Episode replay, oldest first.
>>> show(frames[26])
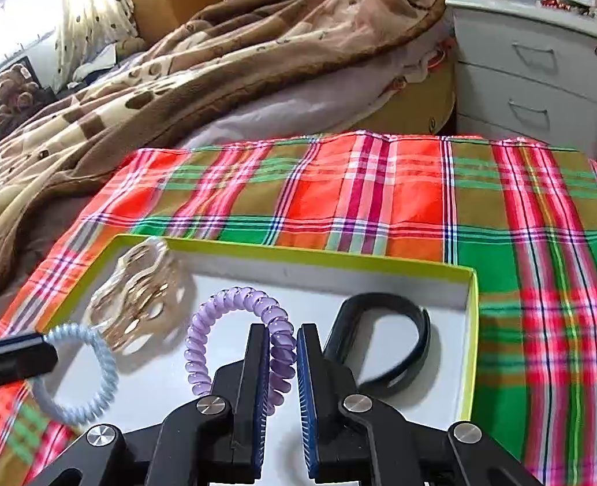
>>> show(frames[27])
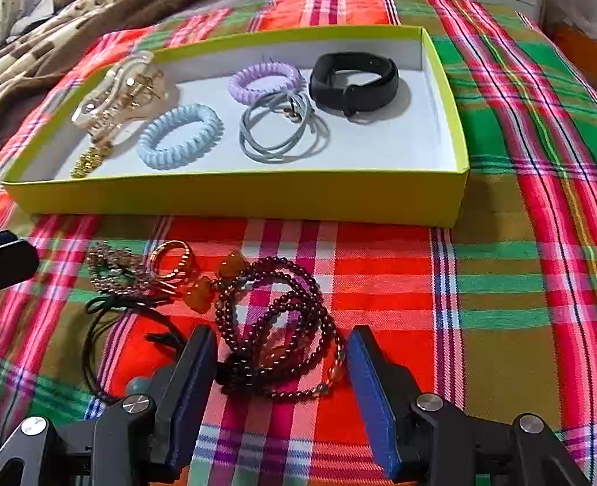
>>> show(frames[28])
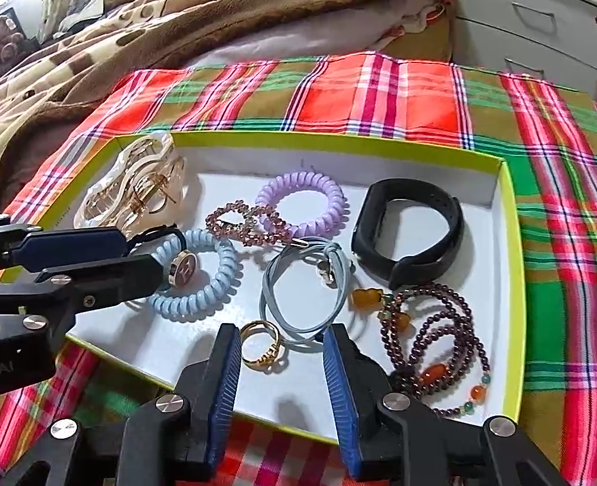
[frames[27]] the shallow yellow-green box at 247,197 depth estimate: 15.3 centimetres
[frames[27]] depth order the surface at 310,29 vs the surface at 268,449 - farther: the surface at 310,29
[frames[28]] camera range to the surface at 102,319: 17.7 centimetres
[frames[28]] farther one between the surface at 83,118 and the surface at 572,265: the surface at 83,118
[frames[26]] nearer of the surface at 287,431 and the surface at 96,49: the surface at 287,431
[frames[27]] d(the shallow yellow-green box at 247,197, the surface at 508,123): 16.4 centimetres
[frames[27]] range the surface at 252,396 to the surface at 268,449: 2.1 centimetres
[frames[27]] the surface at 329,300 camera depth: 14.1 centimetres
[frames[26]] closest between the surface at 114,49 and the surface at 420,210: the surface at 420,210
